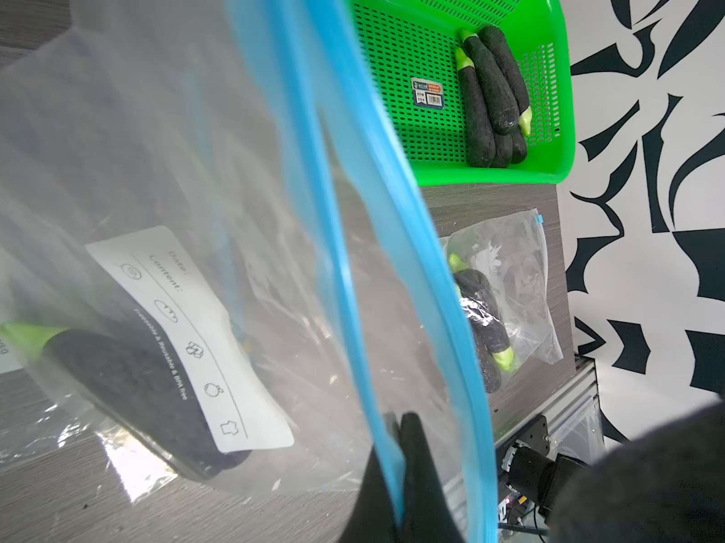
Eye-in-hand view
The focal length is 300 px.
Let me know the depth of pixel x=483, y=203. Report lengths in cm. 46.1 centimetres.
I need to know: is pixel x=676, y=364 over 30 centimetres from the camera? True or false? True.
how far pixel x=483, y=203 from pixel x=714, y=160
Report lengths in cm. 35.7 centimetres.
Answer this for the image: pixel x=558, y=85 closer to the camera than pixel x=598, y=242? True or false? True.
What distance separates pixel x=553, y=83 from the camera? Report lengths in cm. 40.9 centimetres.
